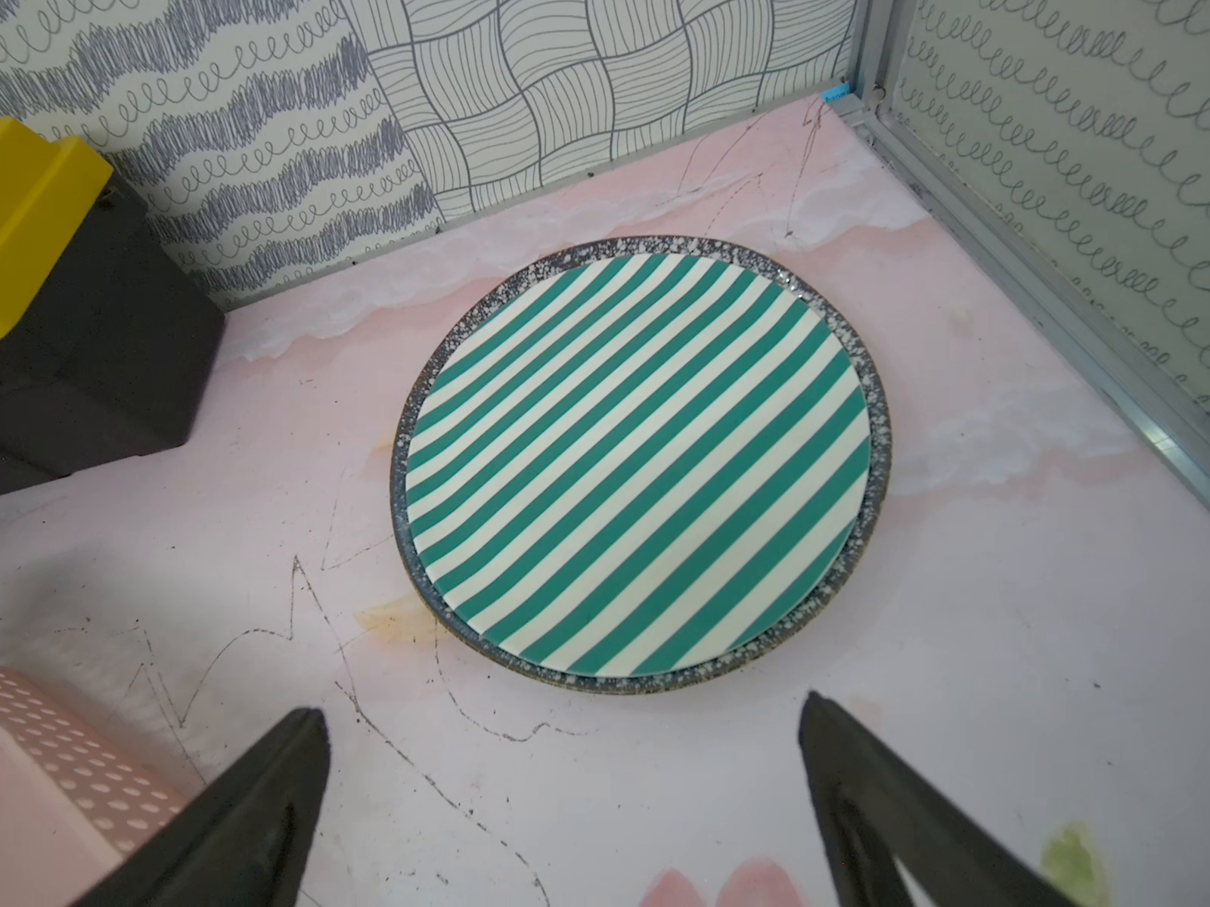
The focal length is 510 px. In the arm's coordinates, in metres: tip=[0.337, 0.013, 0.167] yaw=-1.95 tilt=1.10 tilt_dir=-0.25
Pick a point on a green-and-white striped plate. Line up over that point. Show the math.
Green-and-white striped plate: pixel (631, 483)
Spot straight below the gripper: (647, 789)
Gap right in the image ≈ 0.006 m, ignoring height (the point only appears left of the landing spot because of the viewpoint)
Gap up in the image ≈ 0.128 m
Image right, in the arm's axes = (cos(yaw), sin(yaw)) = (cos(-1.95), sin(-1.95)) = (-0.370, -0.929)
Image up, in the arm's axes = (-sin(yaw), cos(yaw)) = (0.929, -0.370)
Move = gap right × image right + gap up × image up = 0.006 × (-0.370, -0.929) + 0.128 × (0.929, -0.370) = (0.117, -0.053) m
New position = tip + move = (0.337, 0.013) + (0.117, -0.053) = (0.454, -0.040) m
Distance to move = √(0.117² + (-0.053)²) = 0.128 m
Lined up before the move (within 0.02 m)? 0.128 ≥ 0.02, so no
